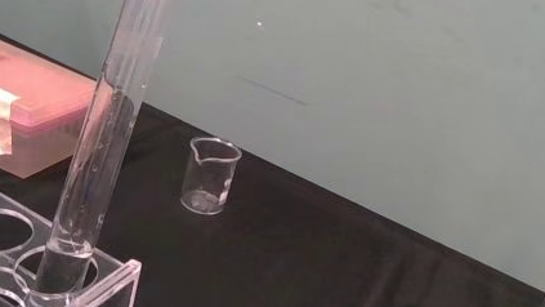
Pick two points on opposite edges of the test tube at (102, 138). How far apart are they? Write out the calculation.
True size ≈ 1.7 cm
Endpoints: (81, 131), (126, 146)
Apparent size = √((126 − 81)² + (146 − 131)²) = 47 px
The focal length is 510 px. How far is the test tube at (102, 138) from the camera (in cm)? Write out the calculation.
Depth = focal length × true size / apparent size = 510 × 1.7 / 47 = 18.4 cm
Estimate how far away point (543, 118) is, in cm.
66.9
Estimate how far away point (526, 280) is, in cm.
74.8
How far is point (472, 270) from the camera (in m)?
0.446
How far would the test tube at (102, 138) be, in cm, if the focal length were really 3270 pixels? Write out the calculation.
Depth = focal length × true size / apparent size = 3270 × 1.7 / 47 = 118.3 cm
